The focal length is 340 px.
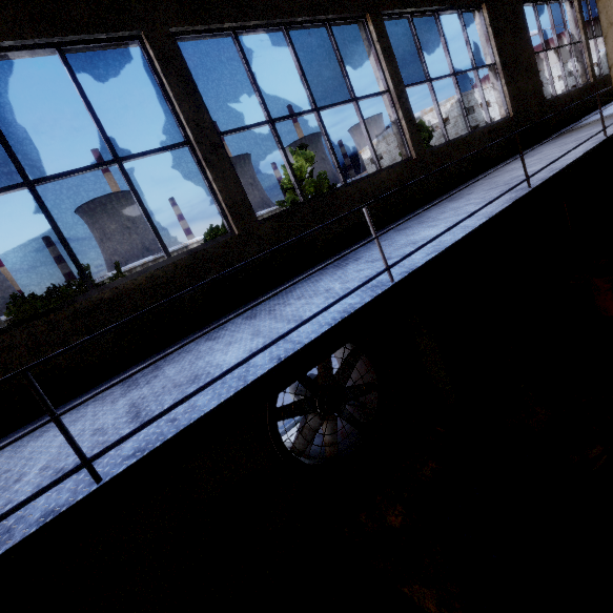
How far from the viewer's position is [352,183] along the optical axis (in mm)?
5778

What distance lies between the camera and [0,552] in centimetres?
150

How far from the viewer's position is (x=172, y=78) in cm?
418

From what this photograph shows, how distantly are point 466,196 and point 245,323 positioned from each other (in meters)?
4.28

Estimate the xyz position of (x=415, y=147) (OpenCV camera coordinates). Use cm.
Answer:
(215, -312, 651)

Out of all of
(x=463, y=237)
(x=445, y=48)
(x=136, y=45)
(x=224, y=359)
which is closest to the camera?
(x=224, y=359)

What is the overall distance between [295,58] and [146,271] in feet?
13.3

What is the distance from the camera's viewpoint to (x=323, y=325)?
249 cm

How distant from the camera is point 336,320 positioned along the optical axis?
2.47m

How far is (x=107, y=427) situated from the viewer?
2.40 m

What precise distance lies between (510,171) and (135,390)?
6765 mm

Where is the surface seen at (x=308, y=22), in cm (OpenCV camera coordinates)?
(4, -458, 531)

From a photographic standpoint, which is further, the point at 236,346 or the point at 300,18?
the point at 300,18

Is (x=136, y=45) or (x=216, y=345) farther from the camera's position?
(x=136, y=45)

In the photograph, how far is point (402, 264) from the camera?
10.4 ft

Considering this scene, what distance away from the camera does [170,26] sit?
4.16 meters

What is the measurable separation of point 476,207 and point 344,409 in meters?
3.53

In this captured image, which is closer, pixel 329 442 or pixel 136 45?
pixel 136 45

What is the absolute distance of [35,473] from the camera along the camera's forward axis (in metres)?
2.17

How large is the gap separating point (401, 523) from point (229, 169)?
5.85 metres

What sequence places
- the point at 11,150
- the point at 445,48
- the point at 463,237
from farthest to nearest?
the point at 445,48, the point at 11,150, the point at 463,237

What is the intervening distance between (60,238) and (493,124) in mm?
9083

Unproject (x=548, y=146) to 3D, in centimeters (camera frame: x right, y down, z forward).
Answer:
(525, -347, 719)
